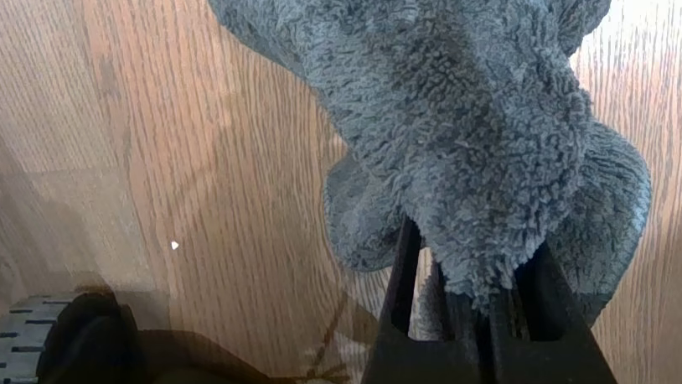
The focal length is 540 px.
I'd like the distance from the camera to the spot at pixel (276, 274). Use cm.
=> Estimated at 52.4 cm.
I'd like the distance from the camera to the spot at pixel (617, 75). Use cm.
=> Estimated at 39.7 cm.
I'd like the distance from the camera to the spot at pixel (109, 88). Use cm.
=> Estimated at 48.0 cm.
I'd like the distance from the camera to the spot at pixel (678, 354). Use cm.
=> Estimated at 48.0 cm.
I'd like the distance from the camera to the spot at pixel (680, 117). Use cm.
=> Estimated at 39.8 cm.
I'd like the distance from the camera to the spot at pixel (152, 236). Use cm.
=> Estimated at 53.0 cm.
